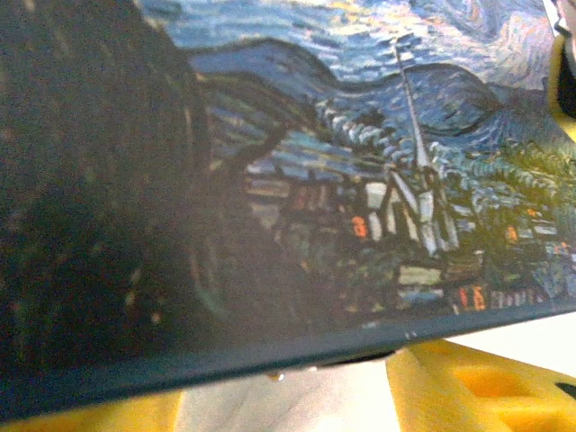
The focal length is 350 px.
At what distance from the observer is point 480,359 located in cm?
7.2

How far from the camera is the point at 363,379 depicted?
12.7 centimetres

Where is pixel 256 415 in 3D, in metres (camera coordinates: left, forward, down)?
(0.008, 0.105, 0.059)

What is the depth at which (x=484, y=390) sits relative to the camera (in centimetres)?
7.2

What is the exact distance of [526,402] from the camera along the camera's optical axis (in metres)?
0.058

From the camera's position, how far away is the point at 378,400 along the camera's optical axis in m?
0.128

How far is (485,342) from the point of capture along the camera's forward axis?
0.548 ft

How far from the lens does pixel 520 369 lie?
68 mm

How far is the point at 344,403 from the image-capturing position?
12.0 cm

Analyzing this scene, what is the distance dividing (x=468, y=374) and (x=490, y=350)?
12.0cm

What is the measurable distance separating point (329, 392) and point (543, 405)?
73 mm

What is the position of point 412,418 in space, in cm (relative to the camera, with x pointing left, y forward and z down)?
(-2.9, 7.9, 4.5)

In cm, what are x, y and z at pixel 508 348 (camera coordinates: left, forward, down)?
(-11.3, 17.5, 6.6)

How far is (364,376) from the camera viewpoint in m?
0.128
